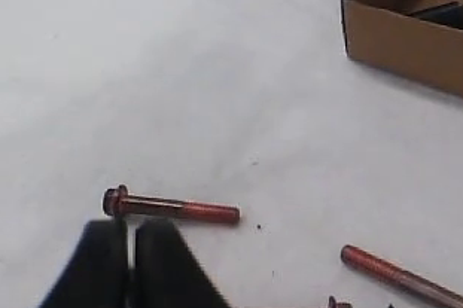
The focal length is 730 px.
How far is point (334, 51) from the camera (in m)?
0.445
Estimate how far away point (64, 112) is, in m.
0.471
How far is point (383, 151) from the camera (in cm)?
38.7
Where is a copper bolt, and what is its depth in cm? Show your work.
Location: (121, 204)
Edge pixels: (103, 199), (236, 208)
Size in pixels = √((236 − 103)² + (208 − 199)²) = 133 px
Physical size ≈ 7.2 cm
Distance = focal length × physical size ÷ size in pixels = 730 × 7.2 ÷ 133 = 39.5 cm
